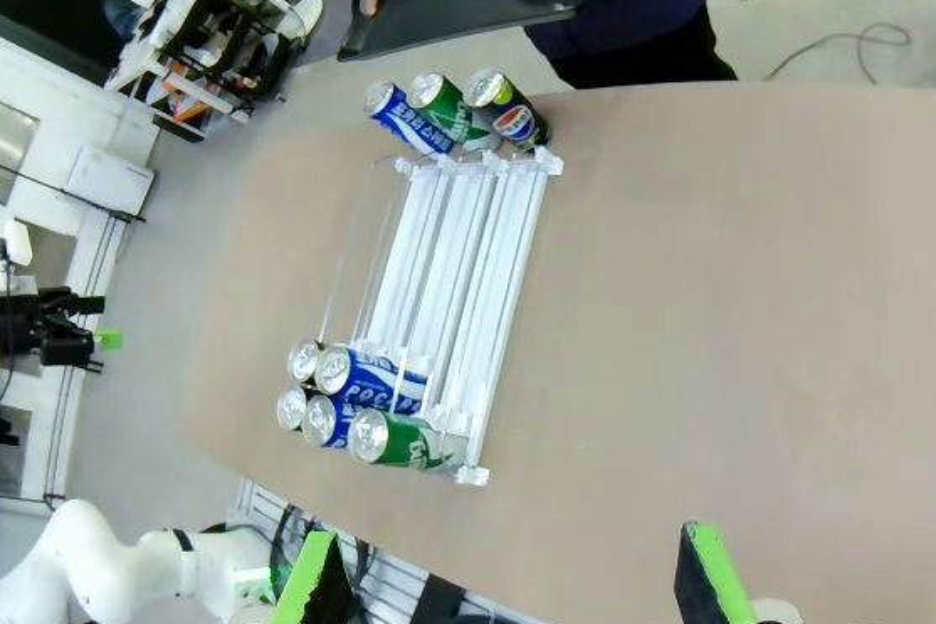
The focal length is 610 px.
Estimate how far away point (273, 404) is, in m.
0.87
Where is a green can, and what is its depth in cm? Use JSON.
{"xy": [395, 441], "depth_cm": 55.6}
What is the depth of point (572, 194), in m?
0.67
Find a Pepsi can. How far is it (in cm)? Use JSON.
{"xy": [362, 379], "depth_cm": 60.8}
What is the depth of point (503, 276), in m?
0.69
